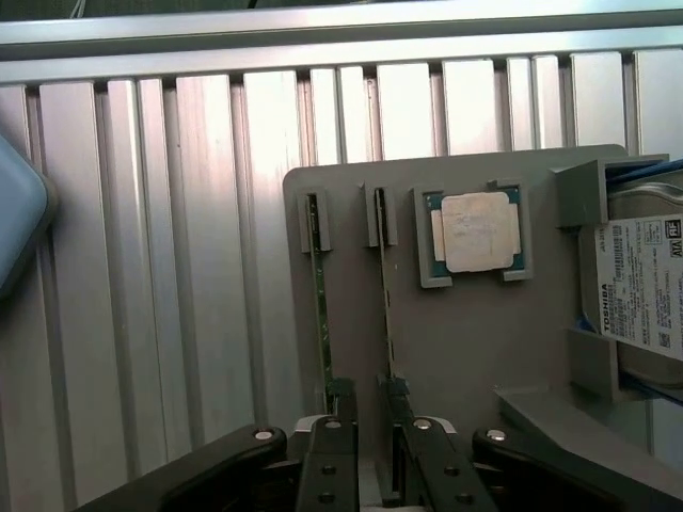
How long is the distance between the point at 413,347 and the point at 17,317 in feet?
0.770

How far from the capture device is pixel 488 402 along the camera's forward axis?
250mm

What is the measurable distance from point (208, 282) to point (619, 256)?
223 mm

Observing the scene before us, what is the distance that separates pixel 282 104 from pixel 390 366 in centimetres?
16.6

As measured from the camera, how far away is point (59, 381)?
24.8cm

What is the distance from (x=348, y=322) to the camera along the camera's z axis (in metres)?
0.246

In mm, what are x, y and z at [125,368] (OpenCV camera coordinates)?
(-129, 65, 251)

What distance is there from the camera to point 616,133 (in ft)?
0.841

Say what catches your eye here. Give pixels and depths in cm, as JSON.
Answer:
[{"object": "hard drive", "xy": [641, 288], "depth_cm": 19.4}, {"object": "square silver processor chip", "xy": [477, 229], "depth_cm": 23.3}, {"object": "grey holder", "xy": [470, 352], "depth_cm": 24.9}]

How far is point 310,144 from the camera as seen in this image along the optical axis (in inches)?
10.01

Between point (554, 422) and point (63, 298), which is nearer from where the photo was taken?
point (554, 422)

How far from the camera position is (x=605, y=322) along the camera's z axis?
0.731 ft

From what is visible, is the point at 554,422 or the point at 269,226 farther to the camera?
the point at 269,226

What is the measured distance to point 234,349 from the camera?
0.827 feet

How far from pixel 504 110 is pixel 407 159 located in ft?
0.229

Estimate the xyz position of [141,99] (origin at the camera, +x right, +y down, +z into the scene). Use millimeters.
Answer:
(-120, -97, 250)

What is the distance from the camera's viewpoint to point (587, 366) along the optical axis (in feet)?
0.766

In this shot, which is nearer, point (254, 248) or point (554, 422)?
point (554, 422)
